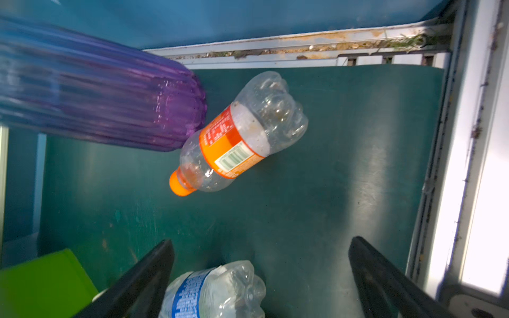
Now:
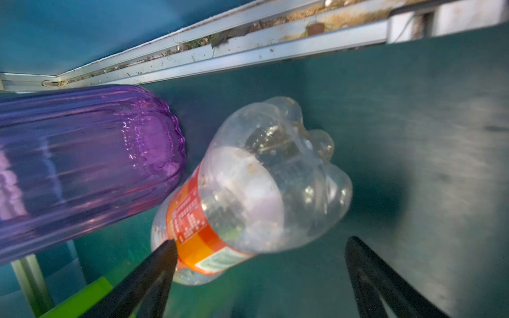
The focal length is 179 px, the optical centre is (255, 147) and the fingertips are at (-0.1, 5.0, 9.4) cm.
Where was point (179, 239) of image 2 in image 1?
[208, 143]
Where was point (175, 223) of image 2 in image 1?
[208, 134]
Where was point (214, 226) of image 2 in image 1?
[238, 128]
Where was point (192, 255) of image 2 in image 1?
[215, 152]
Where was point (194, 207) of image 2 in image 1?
[226, 120]
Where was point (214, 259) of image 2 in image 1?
[229, 154]
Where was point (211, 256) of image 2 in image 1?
[229, 150]
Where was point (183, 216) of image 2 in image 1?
[216, 128]
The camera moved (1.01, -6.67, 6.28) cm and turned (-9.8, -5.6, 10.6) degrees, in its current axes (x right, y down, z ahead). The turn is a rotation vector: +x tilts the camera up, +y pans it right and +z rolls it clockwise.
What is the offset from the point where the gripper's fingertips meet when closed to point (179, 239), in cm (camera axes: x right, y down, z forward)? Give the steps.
In image 1: (208, 143)
Lens distortion: small
Without the rotation = (208, 143) rotated by (9.8, 5.6, -10.6) degrees = (223, 120)
Parallax in y = 120 − 239 = -119 px
Pixels from centre = 120 − 147 = -27 px
Depth = (focal length × move down − pixels from centre × move ahead) / parallax = (179 × (-6.67) − (-27) × 6.28) / (-119) = (-1193.93 − (-169.56)) / (-119) = -1024.37 / (-119) = 8.6 cm
Right of the camera ≈ -3.7 cm
Down from the camera ≈ 4.1 cm
Offset = (right, down, depth) − fingertips = (-3.7, 4.1, 8.6) − (-0.1, 5.0, 9.4) = (-3.6, -0.9, -0.8) cm
Is that point where the fingertips would close? maybe
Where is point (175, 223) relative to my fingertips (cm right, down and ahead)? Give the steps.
In image 1: (208, 134)
Lens distortion: small
Without the rotation = (208, 134) rotated by (9.8, 5.6, -10.6) degrees = (221, 111)
Parallax in y = 111 − 223 = -112 px
Pixels from centre = 111 − 147 = -36 px
Depth = (focal length × move down − pixels from centre × move ahead) / parallax = (179 × (-6.67) − (-36) × 6.28) / (-112) = (-1193.93 − (-226.08)) / (-112) = -967.85 / (-112) = 8.6 cm
Right of the camera ≈ -3.9 cm
Down from the camera ≈ 3.4 cm
Offset = (right, down, depth) − fingertips = (-3.9, 3.4, 8.6) − (-0.1, 5.0, 9.4) = (-3.8, -1.6, -0.8) cm
Is that point where the fingertips would close? maybe
